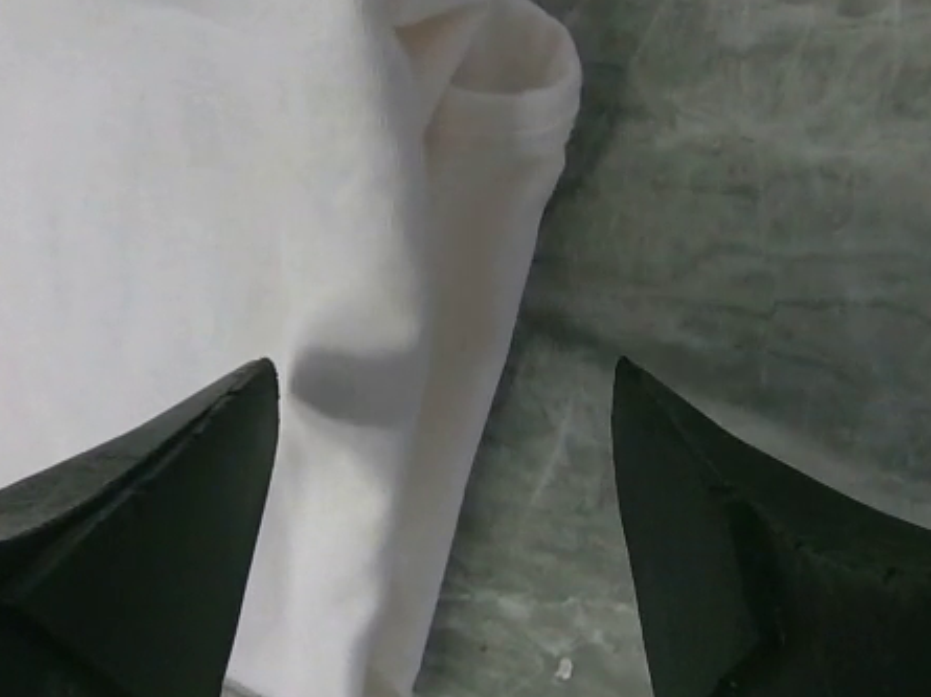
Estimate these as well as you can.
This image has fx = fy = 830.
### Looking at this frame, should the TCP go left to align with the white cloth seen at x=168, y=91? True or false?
true

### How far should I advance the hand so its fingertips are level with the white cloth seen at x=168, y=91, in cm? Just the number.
3.7

